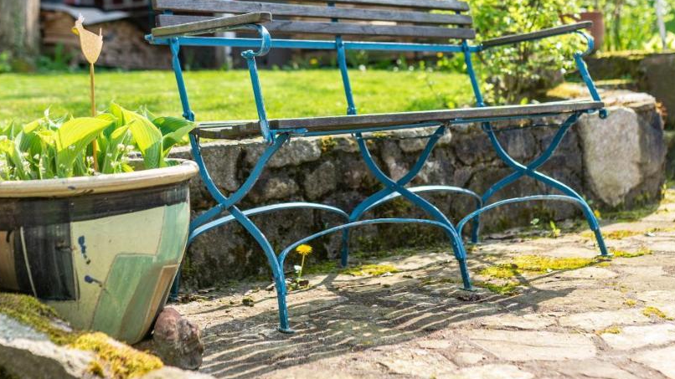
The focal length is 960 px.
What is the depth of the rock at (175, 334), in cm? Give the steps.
Edges: (153, 325), (202, 357)
True size ≈ 13.9 cm
Size in pixels = √((202 - 153)² + (357 - 325)²) = 59 px
Distance = focal length × true size / size in pixels = 960 × 13.9 / 59 = 226.2 cm
